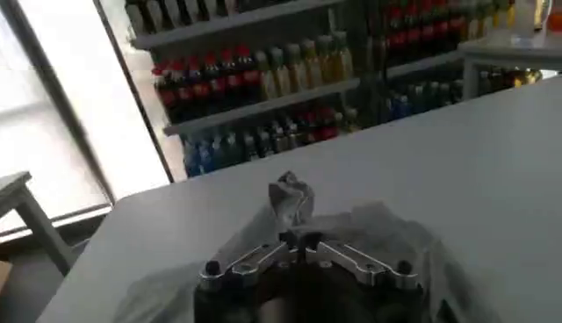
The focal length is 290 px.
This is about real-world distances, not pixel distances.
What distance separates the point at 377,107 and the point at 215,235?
42.89 inches

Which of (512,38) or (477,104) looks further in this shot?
(512,38)

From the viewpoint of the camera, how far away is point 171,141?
1.910m

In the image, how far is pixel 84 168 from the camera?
1.898 metres

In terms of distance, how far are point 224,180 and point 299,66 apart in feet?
2.898

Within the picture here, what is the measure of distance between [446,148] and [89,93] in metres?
1.945

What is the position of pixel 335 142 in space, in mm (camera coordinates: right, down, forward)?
(103, -43, 556)

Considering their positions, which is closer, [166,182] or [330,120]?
[330,120]

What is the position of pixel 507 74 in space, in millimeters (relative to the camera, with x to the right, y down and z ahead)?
(1121, -451, 1424)

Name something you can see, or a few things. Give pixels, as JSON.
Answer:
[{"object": "T-shirt", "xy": [290, 197]}]

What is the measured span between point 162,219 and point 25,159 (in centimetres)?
200.4

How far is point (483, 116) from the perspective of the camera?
523 millimetres

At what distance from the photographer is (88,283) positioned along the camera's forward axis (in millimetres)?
348

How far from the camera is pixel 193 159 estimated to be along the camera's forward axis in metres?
1.331

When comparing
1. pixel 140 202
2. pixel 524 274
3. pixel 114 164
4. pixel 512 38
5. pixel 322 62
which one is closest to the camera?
pixel 524 274

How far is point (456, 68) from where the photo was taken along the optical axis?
157.2cm

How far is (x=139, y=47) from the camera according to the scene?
3.722 feet

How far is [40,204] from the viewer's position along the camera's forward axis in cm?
196.5
